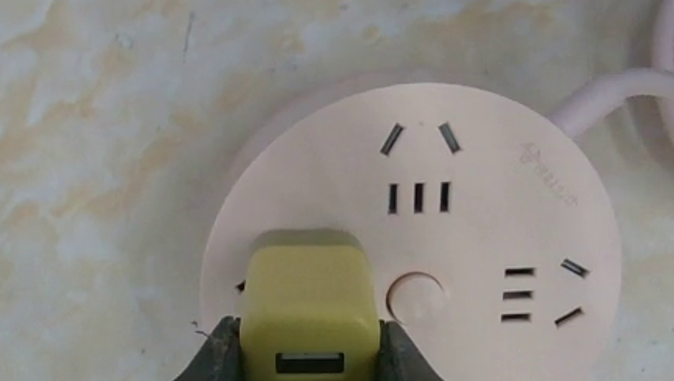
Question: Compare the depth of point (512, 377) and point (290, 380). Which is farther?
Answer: point (512, 377)

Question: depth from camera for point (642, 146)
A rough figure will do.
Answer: 0.26 meters

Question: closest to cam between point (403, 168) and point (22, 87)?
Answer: point (403, 168)

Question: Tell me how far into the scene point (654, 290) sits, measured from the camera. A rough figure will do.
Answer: 0.25 meters

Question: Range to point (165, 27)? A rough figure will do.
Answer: 0.24 meters

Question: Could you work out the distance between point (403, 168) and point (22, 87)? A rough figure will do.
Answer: 0.14 meters

